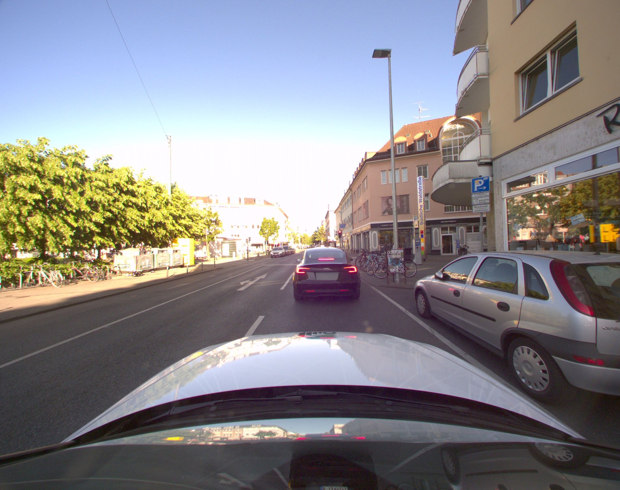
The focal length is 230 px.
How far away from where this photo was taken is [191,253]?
1993cm

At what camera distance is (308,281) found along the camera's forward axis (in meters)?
5.88

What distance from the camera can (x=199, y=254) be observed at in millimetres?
38772

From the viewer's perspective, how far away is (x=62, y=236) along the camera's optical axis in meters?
10.9

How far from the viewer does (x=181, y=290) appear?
899 centimetres

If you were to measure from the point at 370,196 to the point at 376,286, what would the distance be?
20862 millimetres

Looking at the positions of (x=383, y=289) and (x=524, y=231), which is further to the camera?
(x=524, y=231)

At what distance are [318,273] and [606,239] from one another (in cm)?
678

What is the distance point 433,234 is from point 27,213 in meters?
29.1

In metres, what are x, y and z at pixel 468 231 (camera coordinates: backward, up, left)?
(-23.96, 1.19, -15.90)

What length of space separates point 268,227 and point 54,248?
3365 centimetres

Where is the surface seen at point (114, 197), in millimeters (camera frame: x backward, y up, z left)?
(-13729, 2713, 11828)

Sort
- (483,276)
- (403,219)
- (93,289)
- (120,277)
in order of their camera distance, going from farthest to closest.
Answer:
(403,219), (120,277), (93,289), (483,276)

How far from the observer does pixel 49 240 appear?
1048 cm

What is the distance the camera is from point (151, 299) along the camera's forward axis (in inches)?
294

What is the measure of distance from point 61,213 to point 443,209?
29.3 m

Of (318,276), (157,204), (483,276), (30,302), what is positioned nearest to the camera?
(483,276)

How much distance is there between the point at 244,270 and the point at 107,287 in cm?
701

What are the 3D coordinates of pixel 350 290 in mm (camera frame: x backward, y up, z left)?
(-5832, -1153, -913)

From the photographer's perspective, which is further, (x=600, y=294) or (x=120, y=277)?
(x=120, y=277)

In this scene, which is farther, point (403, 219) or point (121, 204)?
point (403, 219)

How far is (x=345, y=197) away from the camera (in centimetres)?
4577

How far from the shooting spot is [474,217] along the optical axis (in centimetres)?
2354
